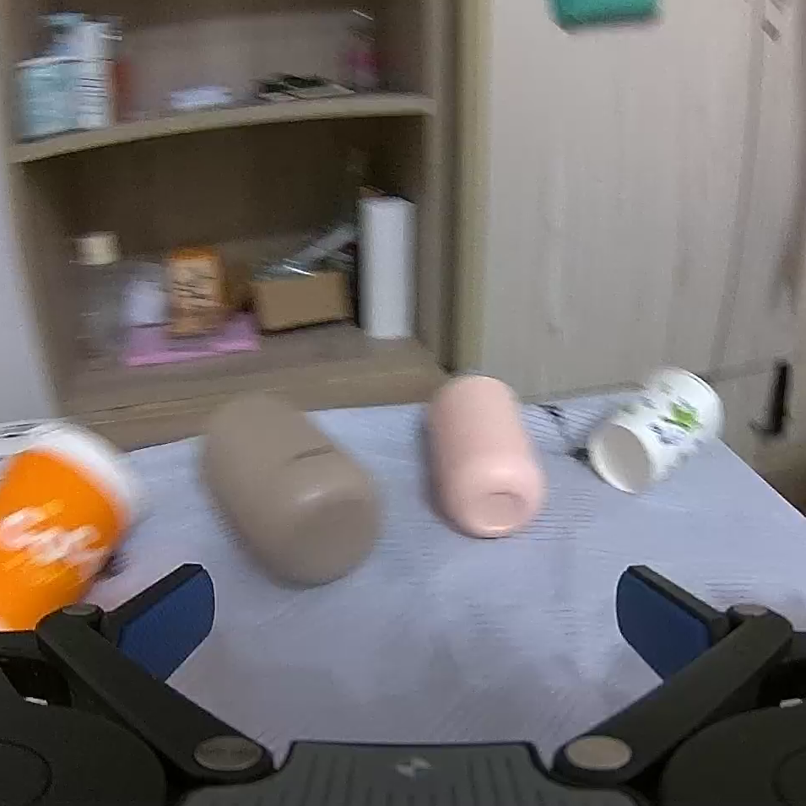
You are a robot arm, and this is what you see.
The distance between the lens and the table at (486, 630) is 31.5 cm.
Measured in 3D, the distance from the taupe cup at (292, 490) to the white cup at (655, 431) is 23.7 cm.
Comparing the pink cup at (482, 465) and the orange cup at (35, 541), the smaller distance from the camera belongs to the orange cup.
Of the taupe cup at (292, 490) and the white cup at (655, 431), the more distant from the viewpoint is the white cup.
